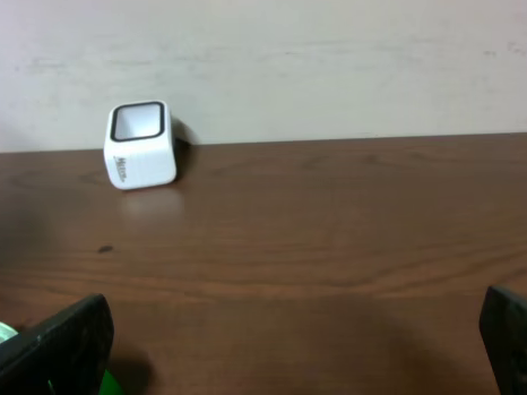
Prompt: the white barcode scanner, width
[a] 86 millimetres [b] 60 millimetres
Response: [a]

